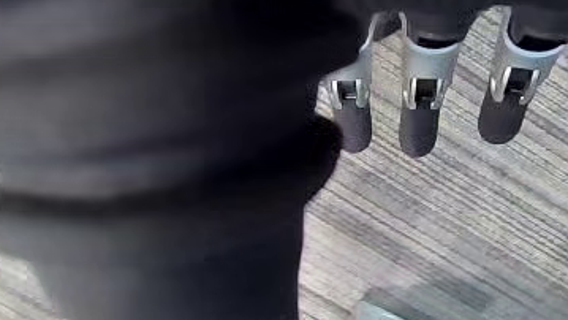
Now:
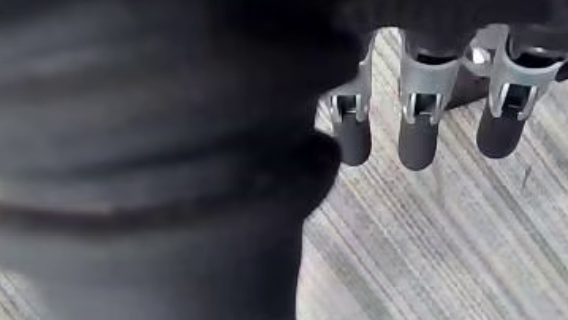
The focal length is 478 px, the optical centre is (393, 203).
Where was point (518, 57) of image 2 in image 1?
on the gripper
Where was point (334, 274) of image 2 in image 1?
[352, 239]
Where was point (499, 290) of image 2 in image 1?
[520, 191]
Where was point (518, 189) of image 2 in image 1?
hidden
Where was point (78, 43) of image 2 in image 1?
on the gripper
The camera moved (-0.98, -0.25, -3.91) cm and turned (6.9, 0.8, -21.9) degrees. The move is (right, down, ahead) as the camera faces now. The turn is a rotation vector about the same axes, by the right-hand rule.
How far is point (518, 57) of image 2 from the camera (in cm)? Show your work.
In image 1: it moves with the camera, so can't triangulate
Depth ≈ 13.6 cm
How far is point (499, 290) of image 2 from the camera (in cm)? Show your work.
In image 1: (520, 191)
Lens distortion: small
Without the rotation = (520, 191) rotated by (-6.9, -0.8, 21.9) degrees = (499, 295)
Parallax in y = 295 − 290 = 5 px, too small to triangulate
Depth ≈ 58.6 cm
